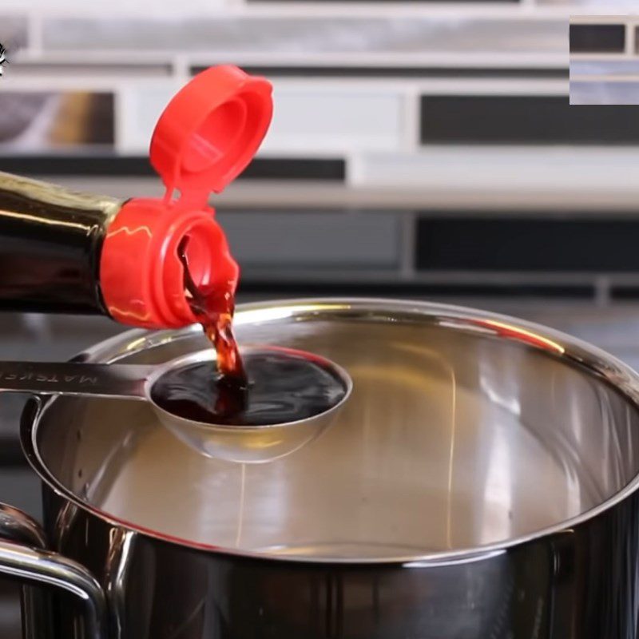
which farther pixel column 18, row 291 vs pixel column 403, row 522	pixel column 403, row 522
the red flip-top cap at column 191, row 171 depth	0.332 m
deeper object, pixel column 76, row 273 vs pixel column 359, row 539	pixel column 359, row 539
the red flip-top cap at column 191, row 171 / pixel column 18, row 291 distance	0.045 m
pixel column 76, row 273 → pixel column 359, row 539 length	0.112 m
